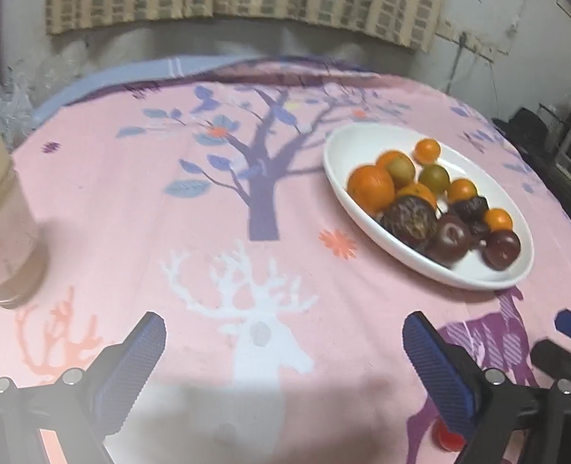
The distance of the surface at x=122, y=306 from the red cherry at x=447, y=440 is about 21.9 centimetres.
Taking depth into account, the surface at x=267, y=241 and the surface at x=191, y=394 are 12.5 centimetres apart.
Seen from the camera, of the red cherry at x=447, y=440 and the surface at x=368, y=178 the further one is the surface at x=368, y=178.
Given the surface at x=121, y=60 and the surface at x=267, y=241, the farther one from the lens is the surface at x=121, y=60.
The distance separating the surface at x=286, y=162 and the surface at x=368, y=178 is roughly 10.7 centimetres.
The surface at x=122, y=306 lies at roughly 16.5 centimetres from the camera.
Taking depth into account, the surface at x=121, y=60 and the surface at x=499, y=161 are 123.7 centimetres apart.
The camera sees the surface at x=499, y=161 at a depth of 44.2 centimetres.
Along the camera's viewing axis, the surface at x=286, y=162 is 30.7 centimetres out.
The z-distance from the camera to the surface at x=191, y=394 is 13.8 centimetres.
